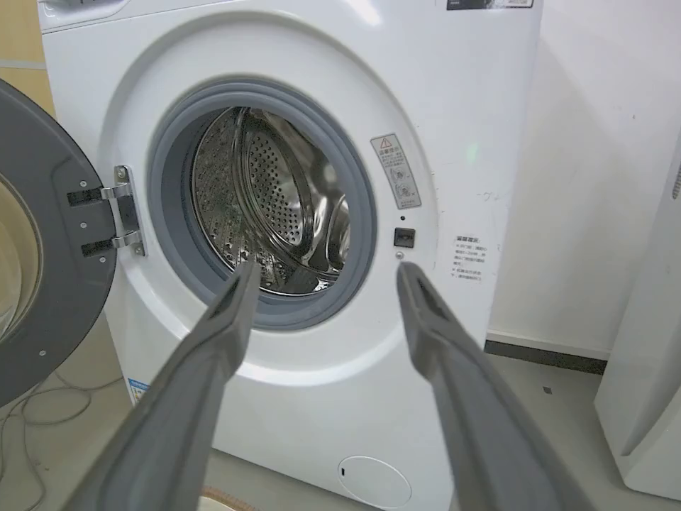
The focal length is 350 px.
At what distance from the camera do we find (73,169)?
42.7cm

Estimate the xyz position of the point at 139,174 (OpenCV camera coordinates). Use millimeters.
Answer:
(-289, -116, 483)

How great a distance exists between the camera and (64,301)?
45.5 centimetres

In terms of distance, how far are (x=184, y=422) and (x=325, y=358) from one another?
438mm

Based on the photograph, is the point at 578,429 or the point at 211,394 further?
the point at 578,429

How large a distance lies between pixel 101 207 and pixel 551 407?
952 millimetres

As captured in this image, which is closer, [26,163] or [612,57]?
[26,163]

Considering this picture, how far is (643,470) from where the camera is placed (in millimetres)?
577

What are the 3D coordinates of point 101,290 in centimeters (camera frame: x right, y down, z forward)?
(-35.1, 5.2, 48.9)

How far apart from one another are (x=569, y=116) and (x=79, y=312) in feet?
3.109

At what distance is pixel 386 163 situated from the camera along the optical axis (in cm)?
36.9

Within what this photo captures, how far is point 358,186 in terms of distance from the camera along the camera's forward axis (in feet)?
1.267

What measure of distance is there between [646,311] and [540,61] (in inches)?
19.89

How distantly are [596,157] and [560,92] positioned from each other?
152 millimetres

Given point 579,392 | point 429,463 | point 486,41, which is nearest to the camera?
point 486,41

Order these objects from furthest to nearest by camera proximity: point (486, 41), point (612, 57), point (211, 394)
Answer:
point (612, 57) → point (486, 41) → point (211, 394)

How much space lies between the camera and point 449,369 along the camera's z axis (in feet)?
0.245

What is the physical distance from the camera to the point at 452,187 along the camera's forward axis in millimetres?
339

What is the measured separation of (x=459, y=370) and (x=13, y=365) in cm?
59.9

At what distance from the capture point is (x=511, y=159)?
1.030ft

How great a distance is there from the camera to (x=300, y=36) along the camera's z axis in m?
0.345

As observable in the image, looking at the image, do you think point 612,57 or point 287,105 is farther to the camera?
point 612,57

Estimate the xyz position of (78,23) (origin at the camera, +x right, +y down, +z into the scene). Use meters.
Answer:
(-0.331, -0.295, 0.407)
